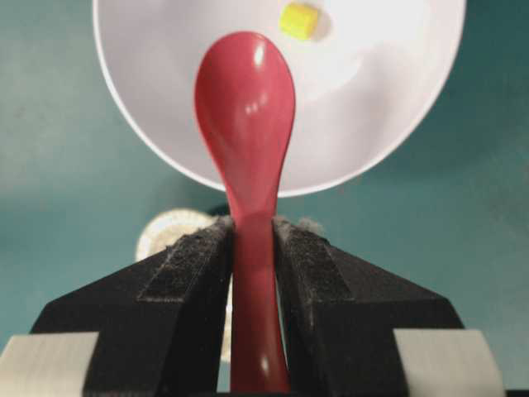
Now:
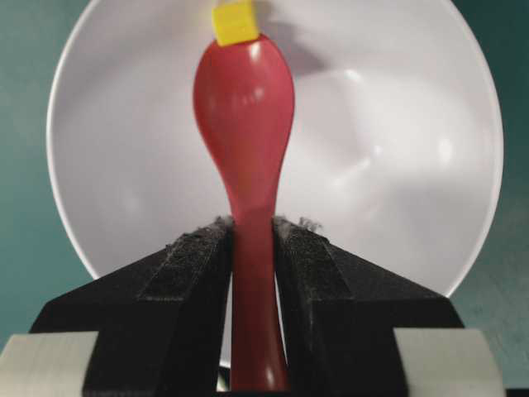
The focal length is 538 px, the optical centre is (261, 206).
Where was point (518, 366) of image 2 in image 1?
[517, 193]
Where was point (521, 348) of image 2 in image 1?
[519, 174]
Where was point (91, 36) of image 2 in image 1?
out of view
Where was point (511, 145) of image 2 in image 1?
out of view
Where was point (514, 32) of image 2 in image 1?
out of view
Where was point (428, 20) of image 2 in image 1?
out of view
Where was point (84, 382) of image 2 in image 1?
on the gripper
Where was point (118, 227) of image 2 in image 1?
[136, 37]
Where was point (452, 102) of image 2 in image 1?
out of view
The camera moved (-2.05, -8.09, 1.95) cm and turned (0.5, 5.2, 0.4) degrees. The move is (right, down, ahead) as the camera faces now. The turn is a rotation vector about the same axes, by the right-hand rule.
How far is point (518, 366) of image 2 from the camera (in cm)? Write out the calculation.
Same point in image 1: (517, 193)
Lens distortion: small
Corrected for the turn = (517, 193) rotated by (-0.5, -5.2, -0.4) degrees = (459, 197)
Disparity in y = 197 - 366 = -169 px
Pixels from centre = 197 - 206 = -9 px
Depth = (focal length · move down - pixels from centre · move ahead) / disparity = (538 · (-8.09) - (-9) · 1.95) / (-169) = (-4352.42 - (-17.55)) / (-169) = -4334.87 / (-169) = 25.7 cm
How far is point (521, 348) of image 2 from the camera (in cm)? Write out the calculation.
Same point in image 1: (519, 174)
Lens distortion: small
Corrected for the turn = (519, 174) rotated by (-0.5, -5.2, -0.4) degrees = (461, 178)
Disparity in y = 178 - 348 = -170 px
Pixels from centre = 178 - 206 = -28 px
Depth = (focal length · move down - pixels from centre · move ahead) / disparity = (538 · (-8.09) - (-28) · 1.95) / (-170) = (-4352.42 - (-54.6)) / (-170) = -4297.82 / (-170) = 25.3 cm
